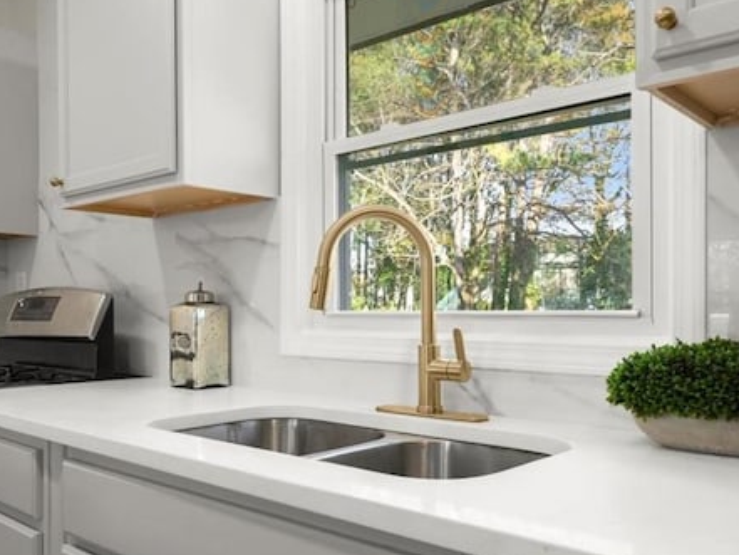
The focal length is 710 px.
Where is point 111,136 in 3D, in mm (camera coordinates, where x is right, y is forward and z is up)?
(-692, 1924, 376)

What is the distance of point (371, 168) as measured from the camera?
6.11ft

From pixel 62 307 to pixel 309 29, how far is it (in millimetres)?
1153

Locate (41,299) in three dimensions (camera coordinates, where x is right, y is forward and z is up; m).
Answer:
(-1.08, 2.33, -0.07)

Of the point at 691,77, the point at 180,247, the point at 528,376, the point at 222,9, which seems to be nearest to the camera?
the point at 691,77

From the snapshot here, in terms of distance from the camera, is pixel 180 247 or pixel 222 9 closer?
pixel 222 9

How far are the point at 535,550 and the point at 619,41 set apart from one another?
112cm

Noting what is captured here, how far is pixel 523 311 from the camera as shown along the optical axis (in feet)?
4.97

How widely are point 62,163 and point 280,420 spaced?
107cm

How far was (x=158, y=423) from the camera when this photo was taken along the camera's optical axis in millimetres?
1382

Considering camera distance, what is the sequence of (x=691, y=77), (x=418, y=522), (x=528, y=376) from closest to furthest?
1. (x=418, y=522)
2. (x=691, y=77)
3. (x=528, y=376)

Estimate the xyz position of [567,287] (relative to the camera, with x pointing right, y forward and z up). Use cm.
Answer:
(41, 147, -2)

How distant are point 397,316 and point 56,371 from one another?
3.79 ft

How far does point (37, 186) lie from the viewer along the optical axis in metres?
2.83

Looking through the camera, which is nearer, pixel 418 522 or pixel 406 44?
pixel 418 522

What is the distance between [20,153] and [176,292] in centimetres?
108

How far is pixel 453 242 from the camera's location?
5.52 feet

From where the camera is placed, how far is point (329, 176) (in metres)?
1.89

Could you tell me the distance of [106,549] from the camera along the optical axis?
3.99 ft

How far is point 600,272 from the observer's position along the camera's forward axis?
1.43 meters

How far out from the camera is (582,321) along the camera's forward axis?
4.58 ft

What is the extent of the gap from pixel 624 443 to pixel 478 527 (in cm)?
54
